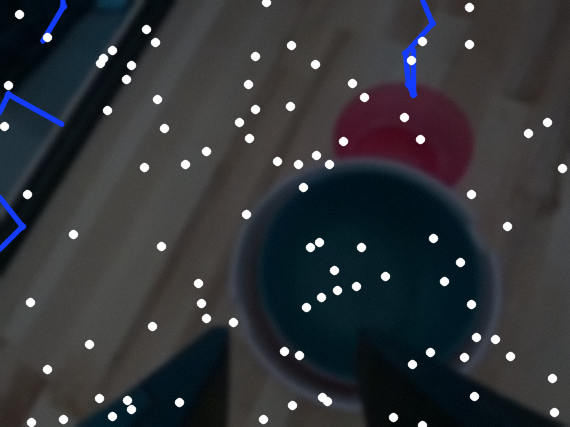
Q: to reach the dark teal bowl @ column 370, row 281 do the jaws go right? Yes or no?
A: yes
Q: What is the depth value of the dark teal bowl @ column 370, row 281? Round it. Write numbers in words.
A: thirty-seven centimetres
